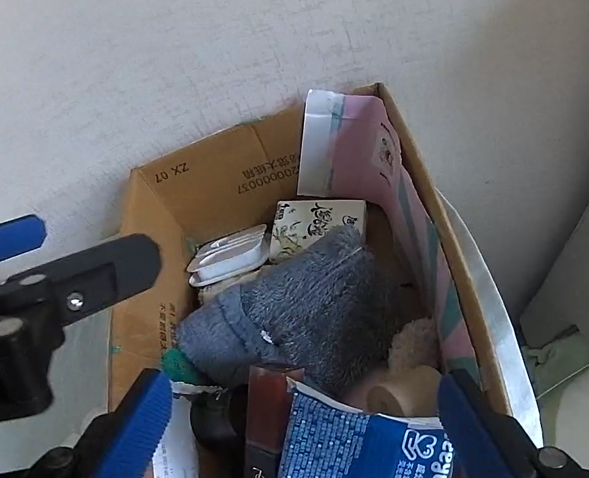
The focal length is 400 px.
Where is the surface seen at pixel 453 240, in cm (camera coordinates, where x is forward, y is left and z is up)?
(14.4, -6.1, 0.0)

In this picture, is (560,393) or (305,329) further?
(560,393)

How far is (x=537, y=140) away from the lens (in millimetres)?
246

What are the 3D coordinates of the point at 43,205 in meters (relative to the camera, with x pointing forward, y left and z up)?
(0.250, 0.184, 0.027)

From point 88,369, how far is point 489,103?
36.6cm

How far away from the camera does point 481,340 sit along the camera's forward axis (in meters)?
0.123

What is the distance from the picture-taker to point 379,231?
9.76 inches

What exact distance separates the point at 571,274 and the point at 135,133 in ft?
1.288

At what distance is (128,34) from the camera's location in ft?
0.548

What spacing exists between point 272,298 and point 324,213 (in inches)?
2.82

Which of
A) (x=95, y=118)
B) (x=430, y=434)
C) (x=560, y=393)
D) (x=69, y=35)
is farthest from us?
(x=560, y=393)

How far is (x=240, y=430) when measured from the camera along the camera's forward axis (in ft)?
0.564

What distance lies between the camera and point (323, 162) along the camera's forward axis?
240mm

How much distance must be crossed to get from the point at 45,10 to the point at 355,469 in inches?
9.27

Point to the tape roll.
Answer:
[399, 388]

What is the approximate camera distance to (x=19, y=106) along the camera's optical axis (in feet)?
0.601

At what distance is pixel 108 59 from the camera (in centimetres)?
17.5
